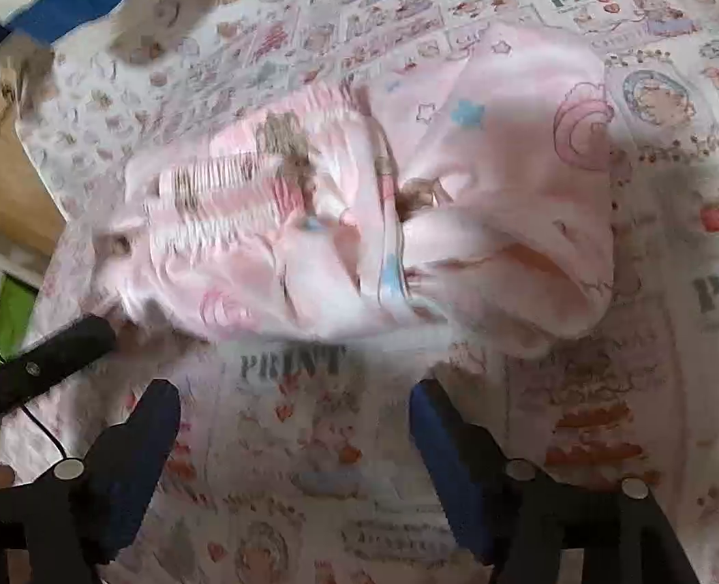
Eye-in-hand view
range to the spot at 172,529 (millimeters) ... 166
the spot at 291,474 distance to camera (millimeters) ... 142
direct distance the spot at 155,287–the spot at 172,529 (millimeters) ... 121
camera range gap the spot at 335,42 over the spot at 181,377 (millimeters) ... 57
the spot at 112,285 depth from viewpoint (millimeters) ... 196
